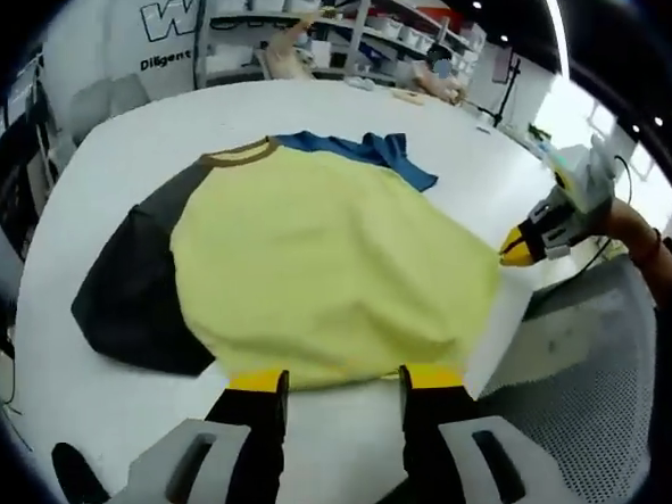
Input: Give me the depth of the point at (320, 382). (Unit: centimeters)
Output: Roughly 15.3 centimeters.
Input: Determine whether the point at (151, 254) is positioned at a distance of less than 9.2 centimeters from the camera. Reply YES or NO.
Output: NO
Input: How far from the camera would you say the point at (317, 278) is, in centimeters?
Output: Around 21.7 centimeters.
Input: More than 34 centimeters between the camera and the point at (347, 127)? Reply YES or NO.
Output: YES
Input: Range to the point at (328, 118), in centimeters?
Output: It's roughly 52.7 centimeters from the lens.
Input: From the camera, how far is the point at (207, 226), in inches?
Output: Roughly 9.2 inches from the viewpoint.
